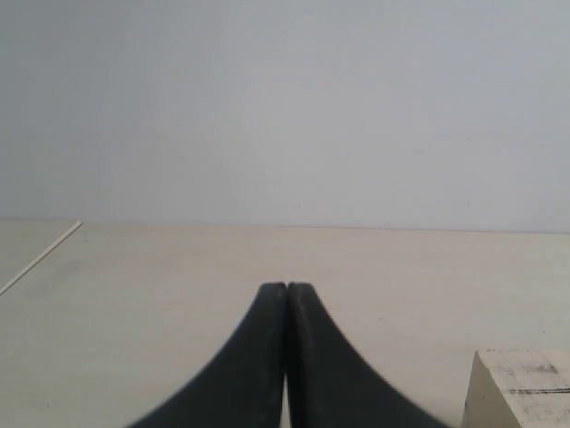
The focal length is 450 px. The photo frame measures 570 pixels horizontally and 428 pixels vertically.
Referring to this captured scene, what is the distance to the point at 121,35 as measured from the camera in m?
0.609

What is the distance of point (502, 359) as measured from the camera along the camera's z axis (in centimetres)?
30.0

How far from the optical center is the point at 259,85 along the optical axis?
0.624m

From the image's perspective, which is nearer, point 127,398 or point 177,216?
point 127,398

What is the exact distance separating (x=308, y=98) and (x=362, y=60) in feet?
0.284

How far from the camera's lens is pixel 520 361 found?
29.8 cm

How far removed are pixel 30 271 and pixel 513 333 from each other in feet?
1.883

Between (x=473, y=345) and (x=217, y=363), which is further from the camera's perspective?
(x=473, y=345)

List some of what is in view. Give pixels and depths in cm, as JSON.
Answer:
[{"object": "largest cube", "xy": [532, 392], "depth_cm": 27.5}]

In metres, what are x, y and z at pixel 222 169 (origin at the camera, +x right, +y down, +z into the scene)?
(-0.094, -0.067, 0.679)

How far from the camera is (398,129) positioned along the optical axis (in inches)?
24.91

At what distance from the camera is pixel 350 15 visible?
57.7 cm

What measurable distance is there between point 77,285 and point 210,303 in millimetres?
173

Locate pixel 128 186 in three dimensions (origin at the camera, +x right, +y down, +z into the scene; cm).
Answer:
(-24.1, -4.2, 70.2)

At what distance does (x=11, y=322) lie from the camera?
499mm

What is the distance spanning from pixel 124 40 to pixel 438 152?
460mm

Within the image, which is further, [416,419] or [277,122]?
[277,122]

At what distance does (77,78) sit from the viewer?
63.9 cm
